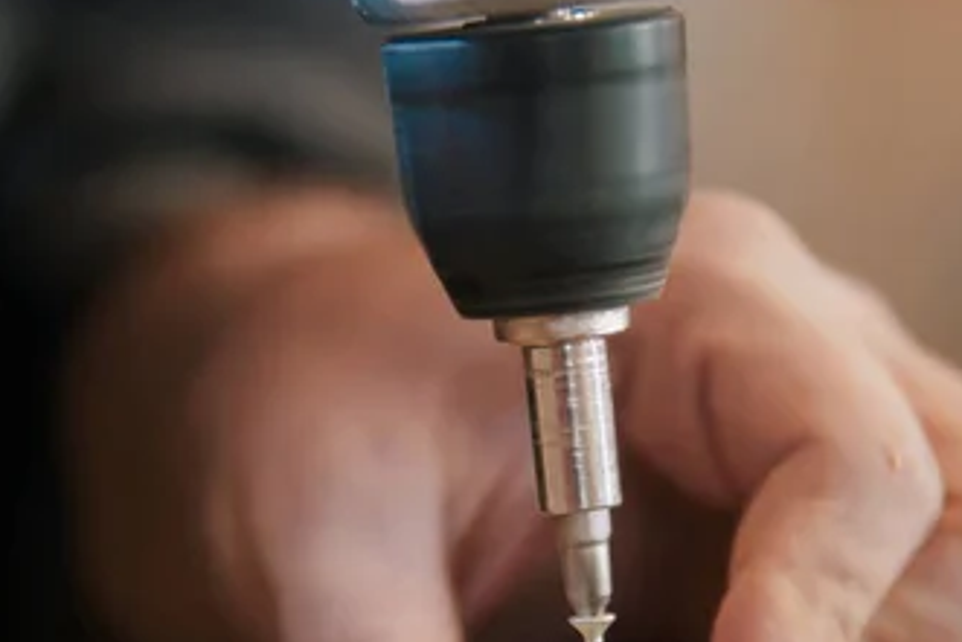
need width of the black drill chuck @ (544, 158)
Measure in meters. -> 0.040 m
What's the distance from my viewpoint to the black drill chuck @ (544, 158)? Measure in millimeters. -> 382 mm
